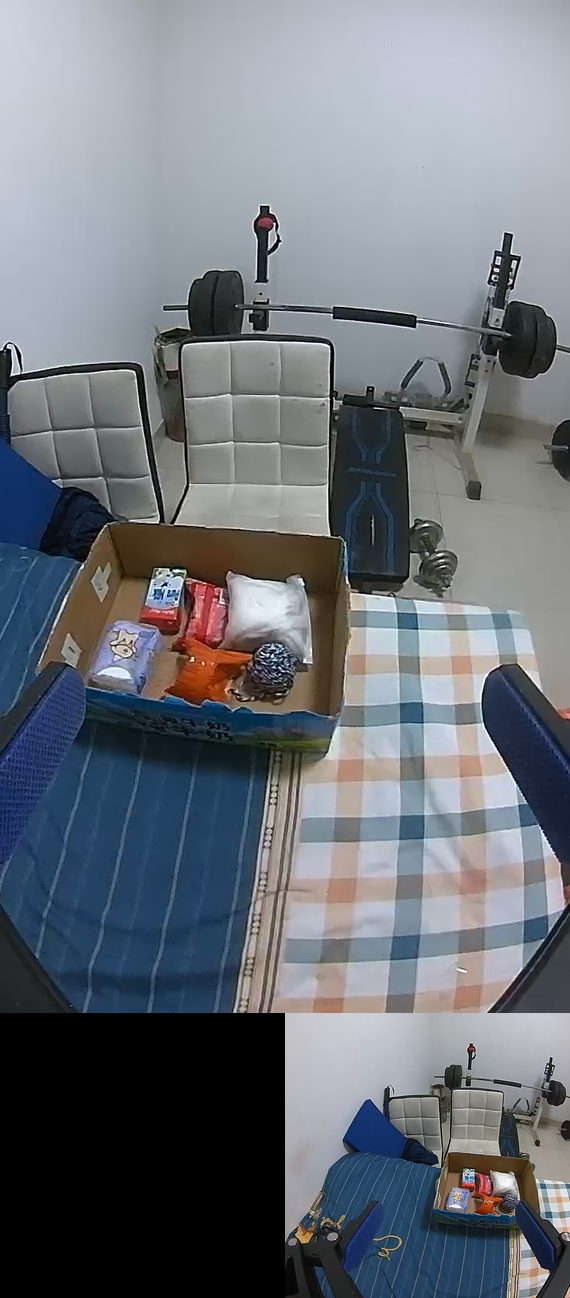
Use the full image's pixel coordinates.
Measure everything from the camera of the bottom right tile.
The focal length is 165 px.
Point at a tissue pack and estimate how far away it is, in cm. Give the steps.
Pixel: (457, 1199)
Edges: (447, 1197), (468, 1201)
Span in the image = √((468 − 447)² + (1201 − 1197)²) = 21 px
Physical span ≈ 7.3 cm
Depth = focal length × physical span / span in the image = 165 × 7.3 / 21 = 57.4 cm
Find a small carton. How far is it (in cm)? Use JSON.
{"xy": [468, 1179], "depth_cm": 60.8}
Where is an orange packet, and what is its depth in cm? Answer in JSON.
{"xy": [488, 1204], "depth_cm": 51.5}
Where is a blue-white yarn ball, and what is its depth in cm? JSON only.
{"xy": [510, 1202], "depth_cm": 51.3}
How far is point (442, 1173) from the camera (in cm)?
55.4
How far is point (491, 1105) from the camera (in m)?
1.12
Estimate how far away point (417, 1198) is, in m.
0.59
